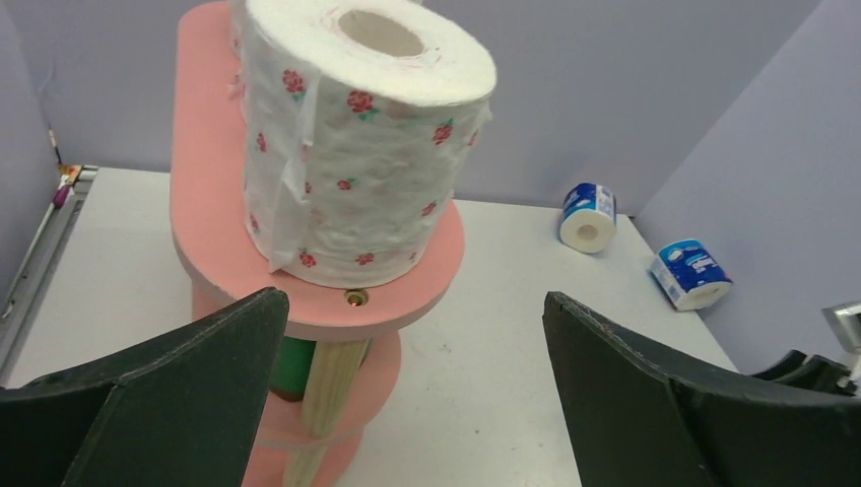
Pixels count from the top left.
Estimate the camera's range to the roll near (587, 228). No need to be exact.
89 centimeters.
Estimate the camera's range to the wooden post near (339, 355). No need to be exact.
25 centimeters.
gripper aperture needed for the roll near (587, 228)? No need to be exact.
10 centimeters.
